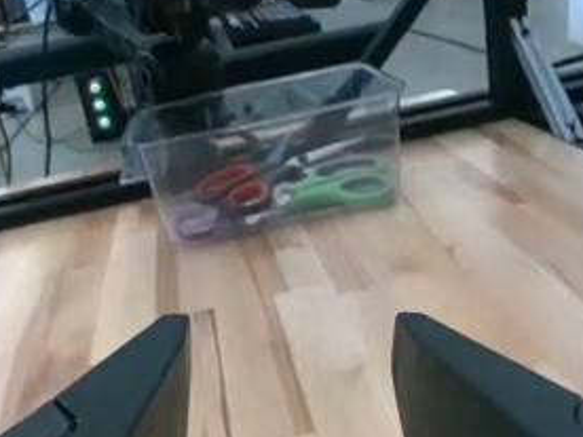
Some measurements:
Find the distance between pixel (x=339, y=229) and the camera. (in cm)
58.7 centimeters.

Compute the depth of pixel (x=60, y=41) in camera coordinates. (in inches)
45.6 inches.

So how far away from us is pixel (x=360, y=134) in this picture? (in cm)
58.9 centimeters.

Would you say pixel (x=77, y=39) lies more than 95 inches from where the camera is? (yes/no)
No.

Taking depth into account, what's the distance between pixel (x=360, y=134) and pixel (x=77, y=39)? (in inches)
29.8 inches.

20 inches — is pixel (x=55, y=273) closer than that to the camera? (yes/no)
No.

